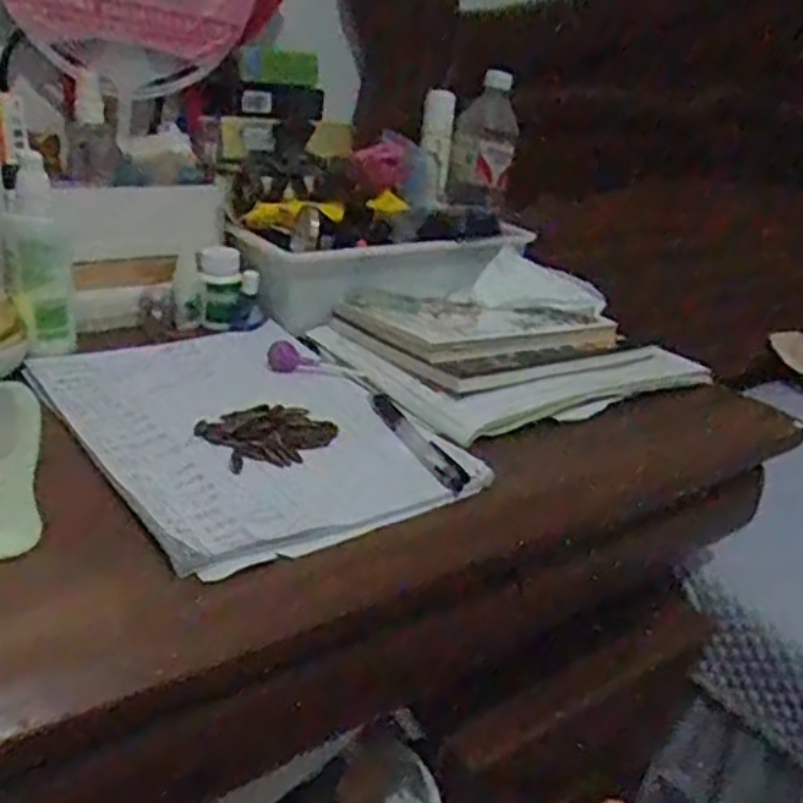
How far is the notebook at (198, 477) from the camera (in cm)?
57.7
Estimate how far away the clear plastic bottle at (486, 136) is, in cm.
92.8
